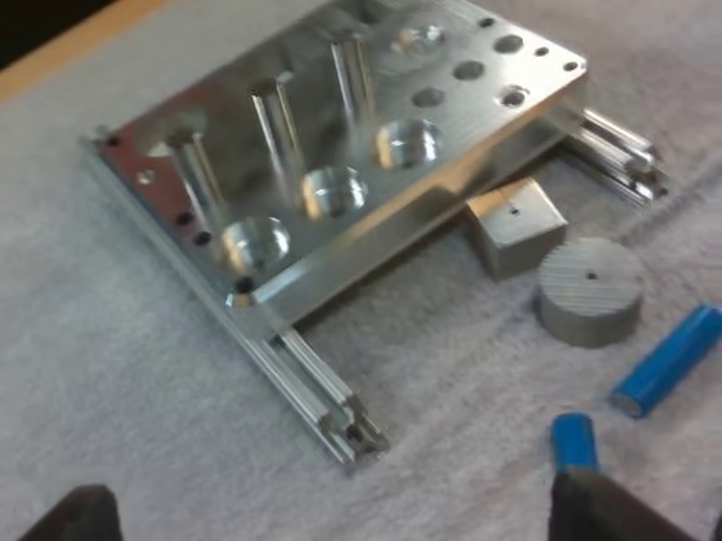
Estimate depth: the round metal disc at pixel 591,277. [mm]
Roughly 424 mm
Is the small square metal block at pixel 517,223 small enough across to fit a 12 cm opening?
Yes
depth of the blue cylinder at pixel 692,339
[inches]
Roughly 15.9 in
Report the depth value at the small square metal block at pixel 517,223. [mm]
Roughly 454 mm
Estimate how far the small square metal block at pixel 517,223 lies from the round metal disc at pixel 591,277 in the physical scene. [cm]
Roughly 5.1 cm
